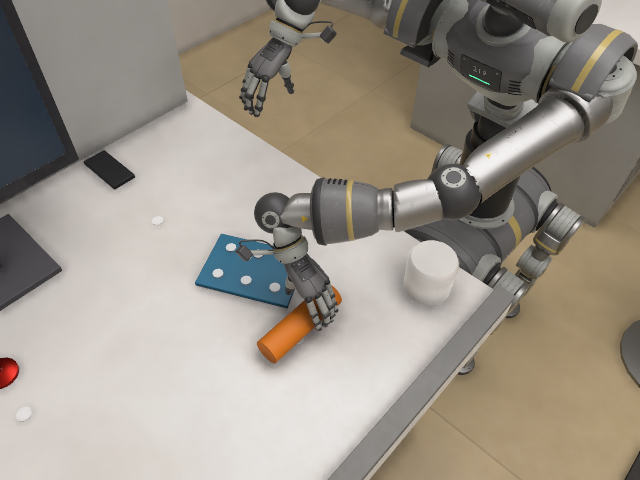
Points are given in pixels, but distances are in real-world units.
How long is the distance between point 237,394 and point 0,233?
25.82 inches

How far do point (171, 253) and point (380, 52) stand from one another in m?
2.317

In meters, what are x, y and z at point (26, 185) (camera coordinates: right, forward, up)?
(-0.575, 1.081, 0.107)

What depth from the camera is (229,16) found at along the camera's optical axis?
3208 millimetres

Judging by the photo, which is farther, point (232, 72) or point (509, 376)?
point (232, 72)

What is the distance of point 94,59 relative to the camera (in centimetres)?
125.7

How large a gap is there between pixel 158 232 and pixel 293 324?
411 millimetres

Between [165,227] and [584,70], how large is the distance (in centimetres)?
88.4

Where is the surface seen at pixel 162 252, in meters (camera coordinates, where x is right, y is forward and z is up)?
(-0.340, 1.191, -0.027)

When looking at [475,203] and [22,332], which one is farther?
[22,332]

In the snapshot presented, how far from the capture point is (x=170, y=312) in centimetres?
109.3

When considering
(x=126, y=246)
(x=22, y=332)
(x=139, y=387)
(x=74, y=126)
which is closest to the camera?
(x=139, y=387)

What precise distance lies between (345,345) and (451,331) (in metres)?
0.210

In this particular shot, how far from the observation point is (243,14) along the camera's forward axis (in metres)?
3.280

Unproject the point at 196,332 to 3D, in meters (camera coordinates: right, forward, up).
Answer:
(-0.238, 1.065, -0.178)

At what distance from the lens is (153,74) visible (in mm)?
1401

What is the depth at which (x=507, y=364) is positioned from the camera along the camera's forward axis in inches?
73.95

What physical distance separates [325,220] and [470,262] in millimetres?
684

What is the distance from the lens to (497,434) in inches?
67.82

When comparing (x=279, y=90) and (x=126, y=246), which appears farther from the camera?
(x=279, y=90)

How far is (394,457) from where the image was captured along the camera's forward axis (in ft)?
5.491

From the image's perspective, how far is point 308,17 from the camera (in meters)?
1.023

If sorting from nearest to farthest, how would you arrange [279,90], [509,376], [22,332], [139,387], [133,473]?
[133,473] < [139,387] < [22,332] < [509,376] < [279,90]
